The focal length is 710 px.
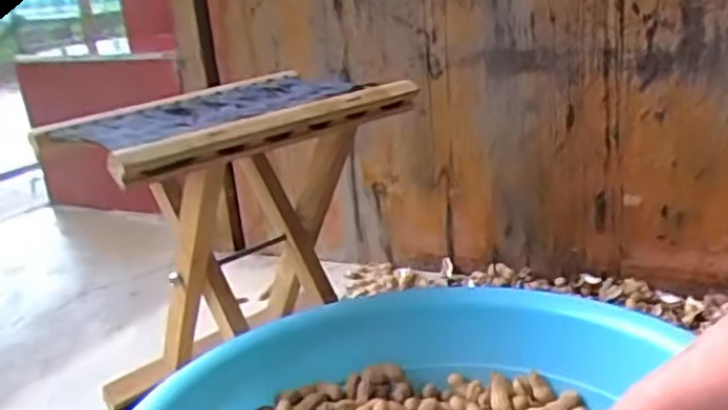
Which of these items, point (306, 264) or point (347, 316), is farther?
point (306, 264)

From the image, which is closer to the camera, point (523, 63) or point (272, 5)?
point (523, 63)

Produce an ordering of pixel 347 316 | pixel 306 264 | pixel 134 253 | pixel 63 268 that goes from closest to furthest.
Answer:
pixel 347 316 < pixel 306 264 < pixel 63 268 < pixel 134 253

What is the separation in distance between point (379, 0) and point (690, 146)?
1.537 ft

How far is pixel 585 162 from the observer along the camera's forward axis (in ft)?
3.06

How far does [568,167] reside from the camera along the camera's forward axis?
0.94 meters

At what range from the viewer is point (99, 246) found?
141.0cm

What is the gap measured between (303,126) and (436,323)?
222mm

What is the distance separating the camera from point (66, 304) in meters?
1.10

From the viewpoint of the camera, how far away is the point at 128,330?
1.00 m

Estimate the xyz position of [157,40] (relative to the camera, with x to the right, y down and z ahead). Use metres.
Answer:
(-0.494, -0.395, 1.719)

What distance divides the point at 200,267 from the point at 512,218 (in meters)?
0.47

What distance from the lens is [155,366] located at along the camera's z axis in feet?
2.72

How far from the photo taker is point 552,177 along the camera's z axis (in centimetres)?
95.5

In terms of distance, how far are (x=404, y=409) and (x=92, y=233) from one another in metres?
1.01

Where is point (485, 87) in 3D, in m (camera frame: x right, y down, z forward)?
(0.167, -0.162, 0.976)

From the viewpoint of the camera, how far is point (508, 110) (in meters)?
0.99

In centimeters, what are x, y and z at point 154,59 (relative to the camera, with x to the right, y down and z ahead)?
(-39.7, -27.6, 135.8)

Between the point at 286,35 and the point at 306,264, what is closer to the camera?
the point at 306,264

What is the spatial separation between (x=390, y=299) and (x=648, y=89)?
449 millimetres

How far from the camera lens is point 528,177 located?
96.6cm

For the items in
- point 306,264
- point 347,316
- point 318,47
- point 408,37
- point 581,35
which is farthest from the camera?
point 318,47

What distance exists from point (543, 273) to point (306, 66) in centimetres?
48.5
